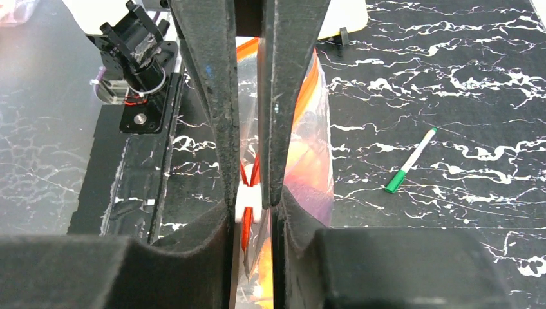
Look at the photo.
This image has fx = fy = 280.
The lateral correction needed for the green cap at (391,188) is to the right.
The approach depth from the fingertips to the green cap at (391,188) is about 144 mm.
